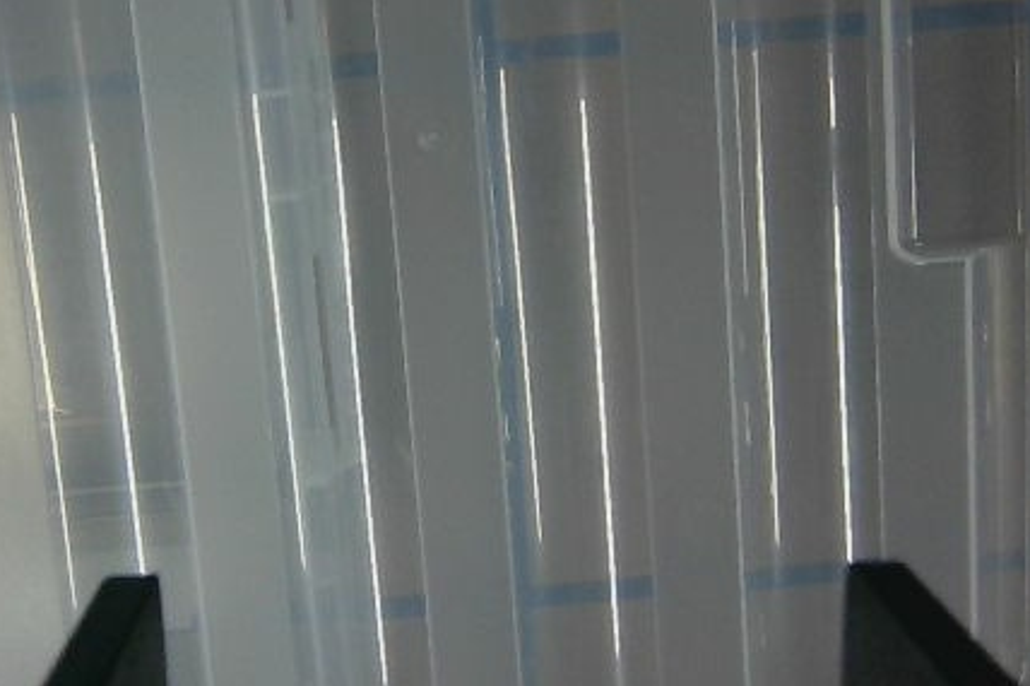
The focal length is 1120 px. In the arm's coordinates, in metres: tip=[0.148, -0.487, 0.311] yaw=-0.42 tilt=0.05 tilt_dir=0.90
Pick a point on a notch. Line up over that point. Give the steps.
Notch: at (959, 116)
Spot straight below the gripper: (436, 279)
Error right in the picture ≈ 0.221 m
Error up in the picture ≈ 0.065 m
Picture right, in the arm's axes = (cos(yaw), sin(yaw)) = (cos(-0.42), sin(-0.42)) = (0.913, -0.408)
Picture up, in the arm's axes = (-sin(yaw), cos(yaw)) = (0.408, 0.913)
Move = error right × picture right + error up × picture up = 0.221 × (0.913, -0.408) + 0.065 × (0.408, 0.913) = (0.228, -0.031) m
New position = tip + move = (0.148, -0.487) + (0.228, -0.031) = (0.376, -0.518) m
Length of the move = √(0.228² + (-0.031)²) = 0.230 m
Already lined up (within 0.02 m)? 0.230 ≥ 0.02, so no
